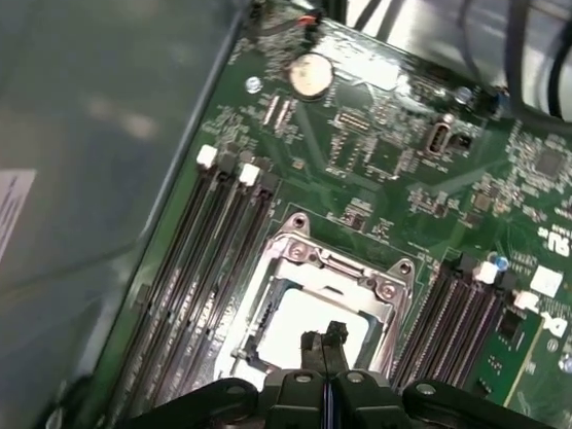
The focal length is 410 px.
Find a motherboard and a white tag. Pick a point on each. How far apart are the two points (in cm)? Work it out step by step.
Motherboard: at (370, 192), depth ≈ 19.8 cm
White tag: at (546, 280), depth ≈ 19.8 cm
Gap in the image plane ≈ 9.7 cm
Depth gap = 19.8 - 19.8 = 0.0 cm
Distance = √(gap in the image plane² + depth gap²) = √(9.7² + 0.0²) = 9.7 cm
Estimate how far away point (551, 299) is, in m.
0.198
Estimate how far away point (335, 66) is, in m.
0.197
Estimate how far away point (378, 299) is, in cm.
19.2
